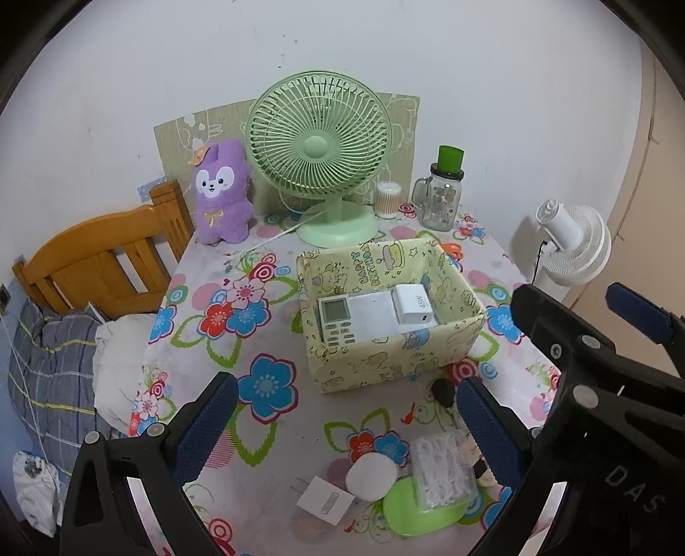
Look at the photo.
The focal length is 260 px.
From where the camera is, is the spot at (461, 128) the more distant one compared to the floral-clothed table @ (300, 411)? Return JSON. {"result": true}
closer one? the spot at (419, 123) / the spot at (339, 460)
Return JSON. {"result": "spot at (339, 460)"}
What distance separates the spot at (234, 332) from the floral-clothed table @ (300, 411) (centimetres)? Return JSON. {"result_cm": 16.1}
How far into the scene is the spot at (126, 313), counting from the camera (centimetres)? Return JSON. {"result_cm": 69.1}
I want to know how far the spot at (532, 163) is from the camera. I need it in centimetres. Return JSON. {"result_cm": 58.2}
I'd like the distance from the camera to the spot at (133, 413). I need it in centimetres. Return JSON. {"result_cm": 26.3}
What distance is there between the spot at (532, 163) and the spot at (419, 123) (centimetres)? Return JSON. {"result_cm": 41.8}
